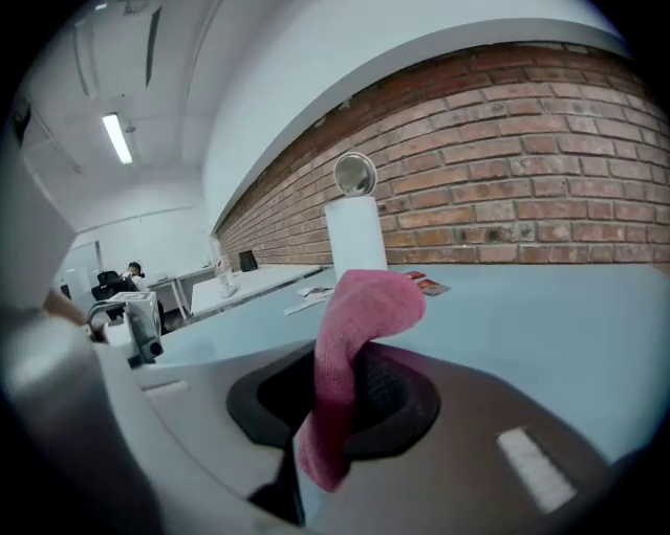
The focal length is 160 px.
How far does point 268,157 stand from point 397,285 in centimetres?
103.7

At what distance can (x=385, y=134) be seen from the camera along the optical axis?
1.403 ft

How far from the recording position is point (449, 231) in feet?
1.306

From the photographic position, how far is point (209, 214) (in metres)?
2.340

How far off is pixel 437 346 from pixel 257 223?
1.421 metres

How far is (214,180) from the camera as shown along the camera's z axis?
64.17 inches

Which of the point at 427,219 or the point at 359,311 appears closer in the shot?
the point at 359,311

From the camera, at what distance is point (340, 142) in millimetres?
548

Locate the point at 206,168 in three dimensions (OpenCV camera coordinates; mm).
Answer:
(-2242, -1705, 2017)

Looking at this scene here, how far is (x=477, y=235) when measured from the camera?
34.5 cm

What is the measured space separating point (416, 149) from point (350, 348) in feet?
1.849

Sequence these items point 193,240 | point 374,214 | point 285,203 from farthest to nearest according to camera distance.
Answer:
point 193,240 → point 285,203 → point 374,214

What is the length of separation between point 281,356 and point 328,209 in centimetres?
33.4

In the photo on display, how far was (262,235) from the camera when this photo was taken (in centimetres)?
122.0

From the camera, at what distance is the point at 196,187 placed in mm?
2539

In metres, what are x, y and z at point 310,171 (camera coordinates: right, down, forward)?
(-0.119, -0.469, 0.694)

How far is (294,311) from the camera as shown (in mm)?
324

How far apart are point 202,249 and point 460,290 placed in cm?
394.7

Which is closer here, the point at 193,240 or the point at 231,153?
the point at 231,153

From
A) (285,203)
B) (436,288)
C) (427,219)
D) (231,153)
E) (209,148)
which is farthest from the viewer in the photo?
(209,148)

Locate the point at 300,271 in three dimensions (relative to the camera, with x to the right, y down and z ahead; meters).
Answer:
(-0.173, 0.021, 0.781)

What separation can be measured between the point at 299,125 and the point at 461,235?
77.4 cm

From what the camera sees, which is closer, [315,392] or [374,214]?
[315,392]
